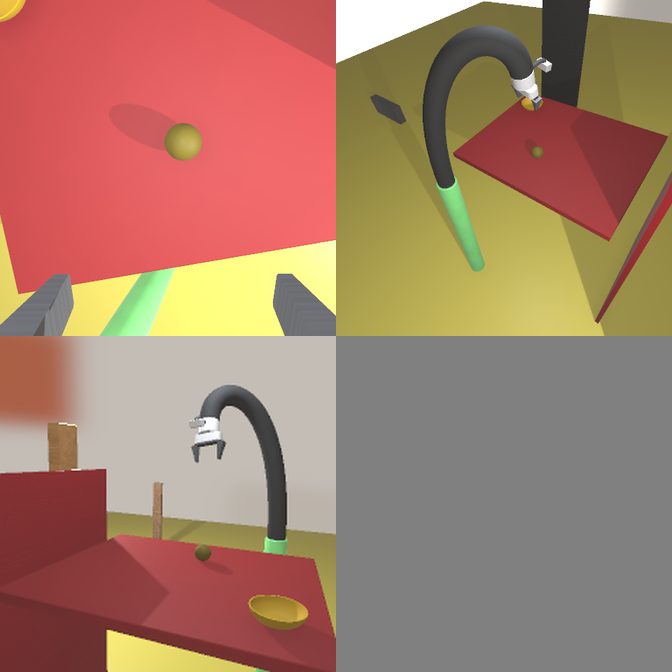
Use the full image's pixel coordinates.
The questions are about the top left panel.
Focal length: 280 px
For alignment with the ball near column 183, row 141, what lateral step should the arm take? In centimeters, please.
Right 1.2 centimeters
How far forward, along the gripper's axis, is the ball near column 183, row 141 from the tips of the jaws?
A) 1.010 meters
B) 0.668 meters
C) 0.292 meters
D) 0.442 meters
C) 0.292 meters
